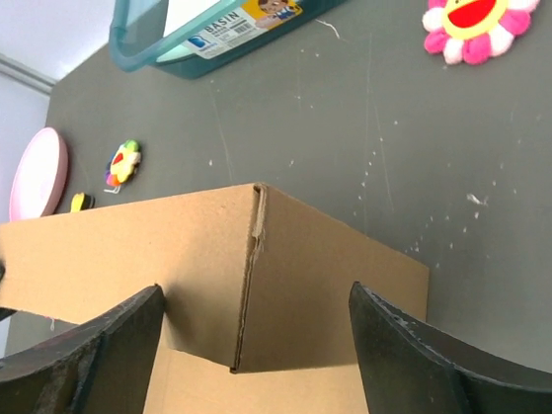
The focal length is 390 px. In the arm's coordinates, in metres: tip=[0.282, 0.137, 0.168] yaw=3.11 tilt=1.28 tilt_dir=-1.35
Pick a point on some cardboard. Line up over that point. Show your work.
Cardboard: at (255, 269)
Where the gripper would land: (257, 292)
Error right in the picture ≈ 0.016 m
Error up in the picture ≈ 0.003 m
Picture right, in the arm's axes = (cos(yaw), sin(yaw)) = (cos(3.11), sin(3.11)) = (-1.000, 0.032)
Picture up, in the arm's axes = (-sin(yaw), cos(yaw)) = (-0.032, -1.000)
Move = error right × picture right + error up × picture up = 0.016 × (-1.000, 0.032) + 0.003 × (-0.032, -1.000) = (-0.016, -0.002) m
Goal = tip + move = (0.282, 0.137) + (-0.016, -0.002) = (0.266, 0.135) m
Distance to move = √((-0.016)² + (-0.002)²) = 0.016 m
Lined up before the move (within 0.02 m)? 0.016 < 0.02, so yes
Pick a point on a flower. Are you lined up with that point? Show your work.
Flower: at (468, 30)
Where the gripper would land: (257, 292)
Error right in the picture ≈ 0.075 m
Error up in the picture ≈ 0.190 m
Picture right, in the arm's axes = (cos(yaw), sin(yaw)) = (cos(3.11), sin(3.11)) = (-1.000, 0.032)
Picture up, in the arm's axes = (-sin(yaw), cos(yaw)) = (-0.032, -1.000)
Move = error right × picture right + error up × picture up = 0.075 × (-1.000, 0.032) + 0.190 × (-0.032, -1.000) = (-0.081, -0.188) m
Goal = tip + move = (0.282, 0.137) + (-0.081, -0.188) = (0.201, -0.051) m
Distance to move = √((-0.081)² + (-0.188)²) = 0.205 m
Lined up (within 0.02 m)? 0.205 ≥ 0.02, so no
